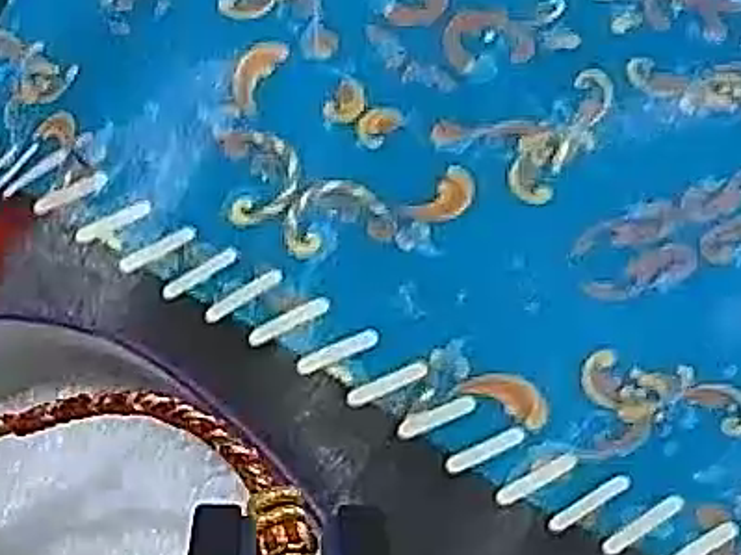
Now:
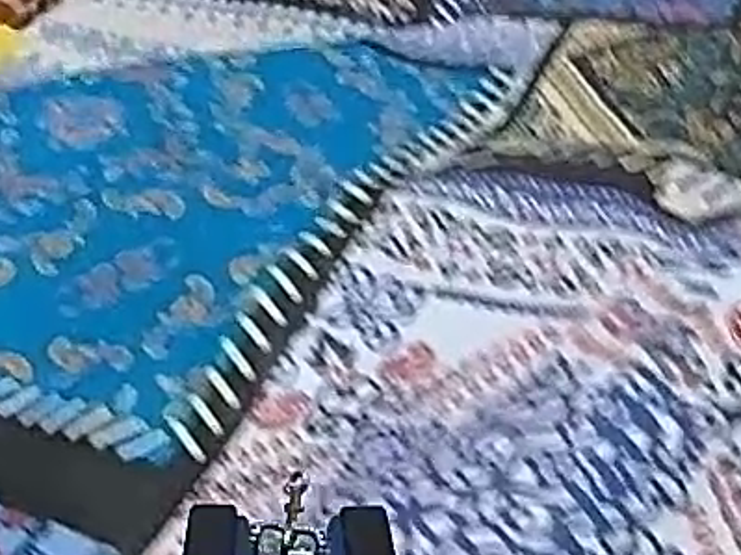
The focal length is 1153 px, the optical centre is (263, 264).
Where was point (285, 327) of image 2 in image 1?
out of view
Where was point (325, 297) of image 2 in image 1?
out of view
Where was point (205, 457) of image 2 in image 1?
out of view
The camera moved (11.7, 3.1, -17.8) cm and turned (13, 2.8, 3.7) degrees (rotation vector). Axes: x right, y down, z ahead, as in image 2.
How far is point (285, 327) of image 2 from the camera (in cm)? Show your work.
In image 1: out of view, so can't triangulate
Estimated depth ≈ 34.7 cm
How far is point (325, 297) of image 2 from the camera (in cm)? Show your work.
In image 1: out of view, so can't triangulate
Estimated depth ≈ 35.2 cm
